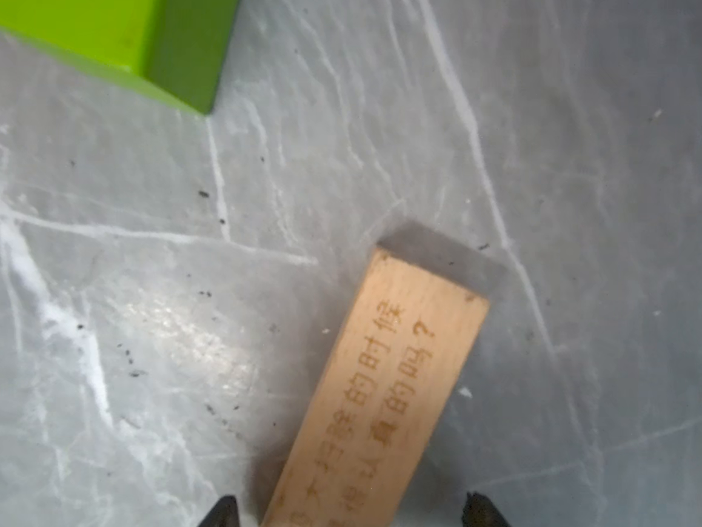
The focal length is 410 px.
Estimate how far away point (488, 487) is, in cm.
10.1
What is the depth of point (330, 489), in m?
0.087
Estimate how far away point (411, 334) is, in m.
0.082
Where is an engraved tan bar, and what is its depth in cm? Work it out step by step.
Pixel: (376, 428)
Edges: (314, 394), (428, 446)
Span in the image = sqrt((428 - 314)**2 + (446 - 394)**2) = 125 px
Actual span ~ 2.6 cm
Distance = focal length * actual span / span in the image = 410 * 2.6 / 125 = 8.5 cm
